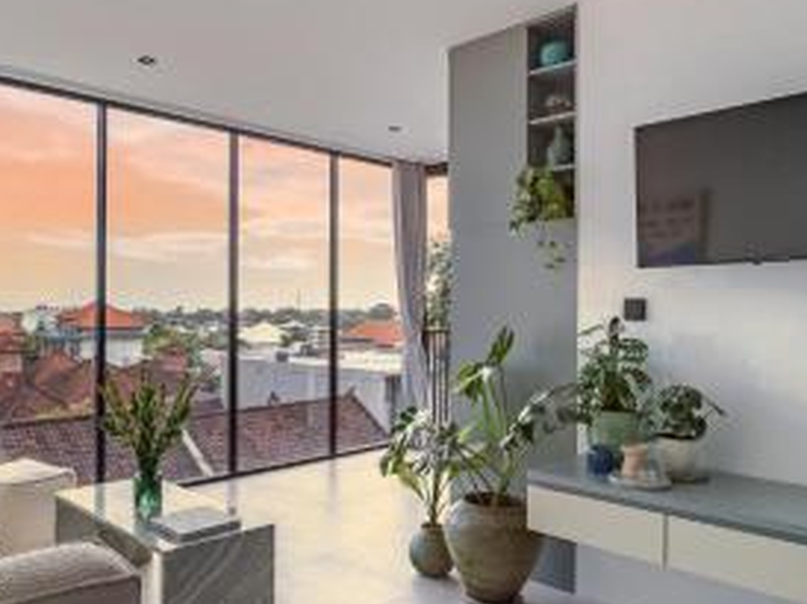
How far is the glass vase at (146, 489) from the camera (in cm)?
285.7
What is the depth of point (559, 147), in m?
3.330
